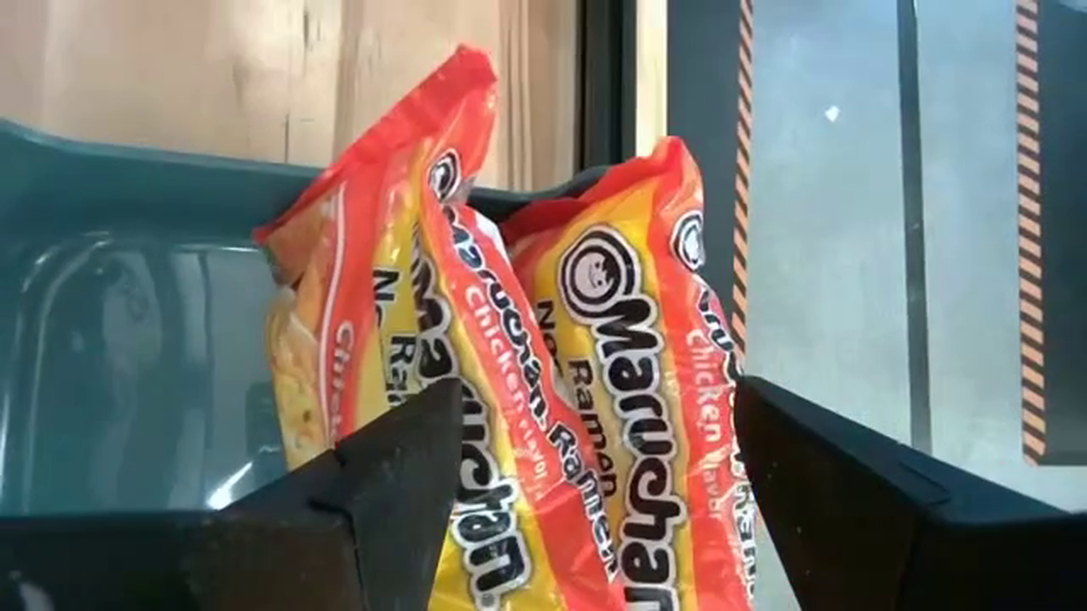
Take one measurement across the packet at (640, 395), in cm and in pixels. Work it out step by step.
Physical span: about 3.9 cm
Endpoints: (581, 415), (737, 363)
Apparent span = sqrt((737 - 581)^2 + (415 - 363)^2) = 164 px
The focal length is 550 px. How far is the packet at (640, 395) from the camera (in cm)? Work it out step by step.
Distance from the camera = focal length * physical span / apparent span = 550 * 3.9 / 164 = 13.1 cm
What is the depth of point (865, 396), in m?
1.402
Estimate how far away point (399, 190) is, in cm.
12.6
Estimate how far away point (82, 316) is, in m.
0.173
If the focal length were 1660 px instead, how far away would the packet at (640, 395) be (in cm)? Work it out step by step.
Distance from the camera = focal length * physical span / apparent span = 1660 * 3.9 / 164 = 39.5 cm
